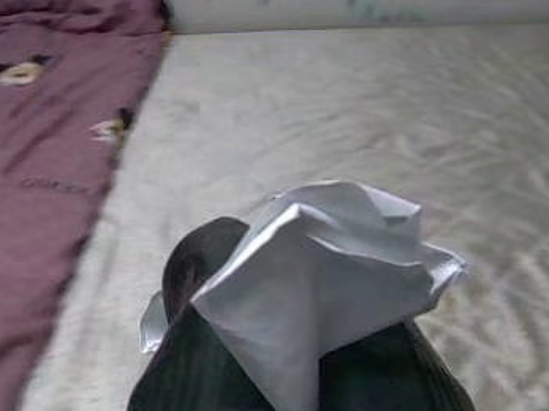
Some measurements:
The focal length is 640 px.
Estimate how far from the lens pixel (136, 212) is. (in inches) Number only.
32.0

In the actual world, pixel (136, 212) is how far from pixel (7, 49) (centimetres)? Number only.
60.2

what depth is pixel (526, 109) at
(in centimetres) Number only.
104.9

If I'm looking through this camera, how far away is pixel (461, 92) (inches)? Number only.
43.7

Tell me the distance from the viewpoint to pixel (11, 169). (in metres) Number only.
0.859

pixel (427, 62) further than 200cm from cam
no

